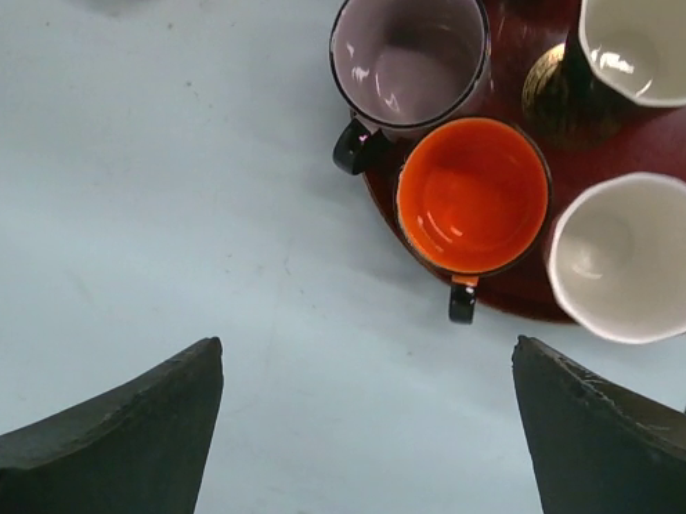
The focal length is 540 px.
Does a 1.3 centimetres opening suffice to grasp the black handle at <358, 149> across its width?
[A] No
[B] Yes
[A] No
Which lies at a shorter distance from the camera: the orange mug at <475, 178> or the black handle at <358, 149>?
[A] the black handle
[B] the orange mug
[A] the black handle
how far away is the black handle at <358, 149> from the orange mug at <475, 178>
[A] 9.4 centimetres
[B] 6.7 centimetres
[A] 9.4 centimetres
